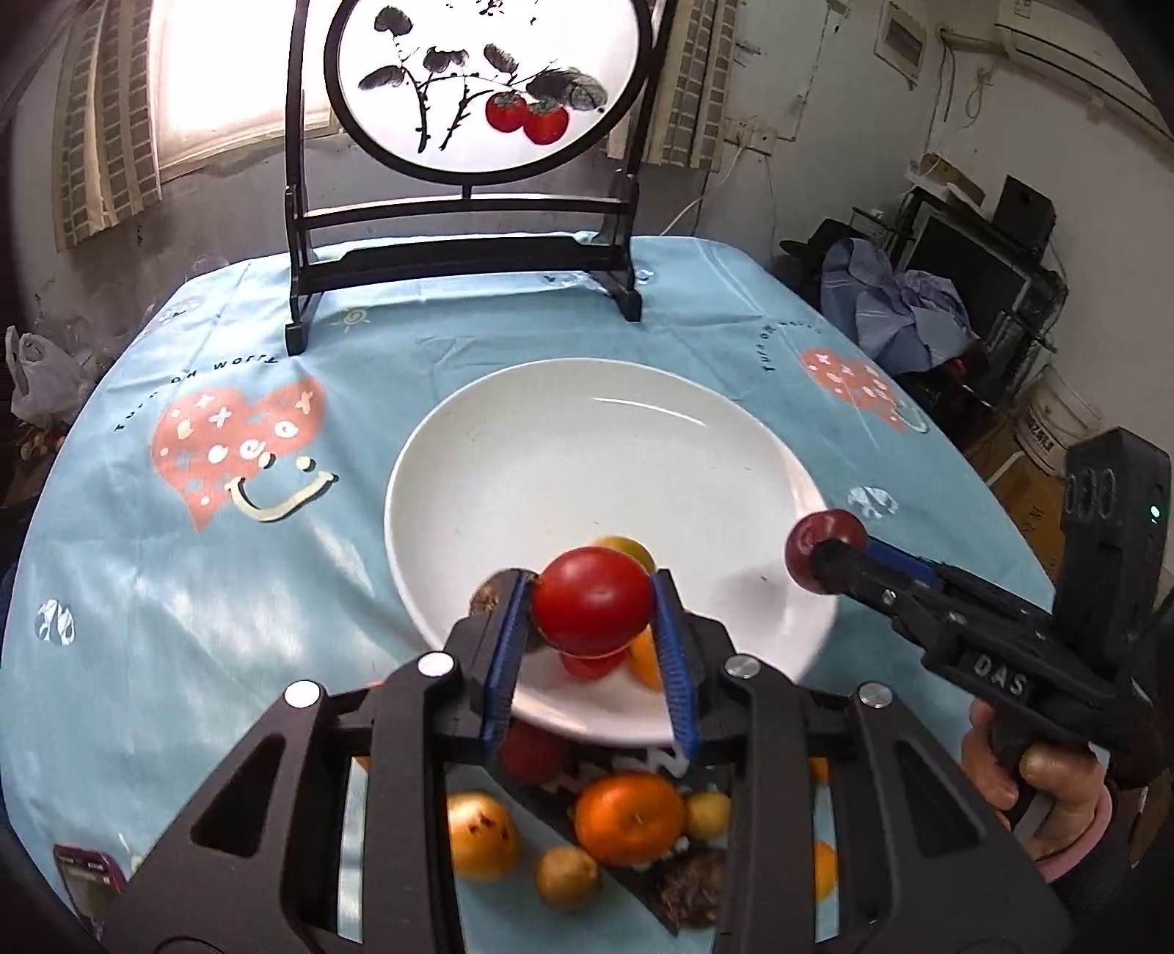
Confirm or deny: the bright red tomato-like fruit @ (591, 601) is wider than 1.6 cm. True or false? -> True.
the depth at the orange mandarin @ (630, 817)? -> Roughly 13.2 cm.
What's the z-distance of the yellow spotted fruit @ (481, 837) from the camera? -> Roughly 11.9 cm.
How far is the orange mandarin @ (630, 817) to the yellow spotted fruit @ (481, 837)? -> Roughly 5.6 cm.
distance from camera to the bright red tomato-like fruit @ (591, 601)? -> Roughly 10.6 cm.
